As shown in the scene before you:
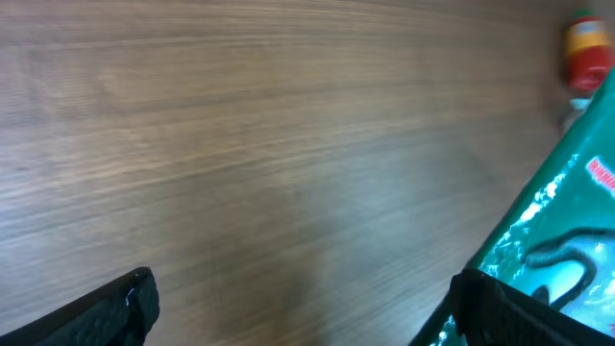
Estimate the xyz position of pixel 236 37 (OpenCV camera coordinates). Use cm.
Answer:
(-6.3, -12.0, 27.5)

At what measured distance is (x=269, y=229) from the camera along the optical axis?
257 millimetres

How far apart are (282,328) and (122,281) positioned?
0.641ft

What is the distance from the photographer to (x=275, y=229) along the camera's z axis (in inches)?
10.22

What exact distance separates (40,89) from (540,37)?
69.7 cm

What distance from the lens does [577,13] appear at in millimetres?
616

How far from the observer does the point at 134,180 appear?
0.718 ft

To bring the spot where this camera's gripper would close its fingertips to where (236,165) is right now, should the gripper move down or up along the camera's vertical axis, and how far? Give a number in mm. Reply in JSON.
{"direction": "up", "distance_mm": 40}

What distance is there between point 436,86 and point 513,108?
16.3 centimetres

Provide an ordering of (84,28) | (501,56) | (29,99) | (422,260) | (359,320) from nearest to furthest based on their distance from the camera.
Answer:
(29,99) → (84,28) → (359,320) → (422,260) → (501,56)

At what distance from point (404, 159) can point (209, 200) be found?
210mm

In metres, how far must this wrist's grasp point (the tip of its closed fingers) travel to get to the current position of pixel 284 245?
0.168

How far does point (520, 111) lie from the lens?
18.35 inches

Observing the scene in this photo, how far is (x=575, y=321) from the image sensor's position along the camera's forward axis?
0.203 feet

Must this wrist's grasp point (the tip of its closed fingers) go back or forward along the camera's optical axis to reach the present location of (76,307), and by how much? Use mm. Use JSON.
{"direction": "back", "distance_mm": 29}

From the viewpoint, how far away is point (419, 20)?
0.395m

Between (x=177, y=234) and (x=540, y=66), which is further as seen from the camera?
(x=540, y=66)

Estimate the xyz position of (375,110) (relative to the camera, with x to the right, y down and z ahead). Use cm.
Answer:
(7.2, -6.8, 33.4)

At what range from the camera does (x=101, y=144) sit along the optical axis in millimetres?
214

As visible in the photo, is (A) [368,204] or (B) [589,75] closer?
(A) [368,204]

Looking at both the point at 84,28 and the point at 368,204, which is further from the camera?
the point at 368,204

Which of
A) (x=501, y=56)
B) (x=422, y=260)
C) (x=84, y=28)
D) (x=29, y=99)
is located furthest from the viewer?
(x=501, y=56)

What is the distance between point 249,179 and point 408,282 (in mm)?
192

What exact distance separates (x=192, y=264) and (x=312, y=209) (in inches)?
4.26

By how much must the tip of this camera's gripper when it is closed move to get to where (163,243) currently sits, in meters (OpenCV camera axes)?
(-0.102, 0.016, 0.125)

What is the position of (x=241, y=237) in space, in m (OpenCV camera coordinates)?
(-0.053, 0.051, 0.246)

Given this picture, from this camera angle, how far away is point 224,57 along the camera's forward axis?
26.6 centimetres
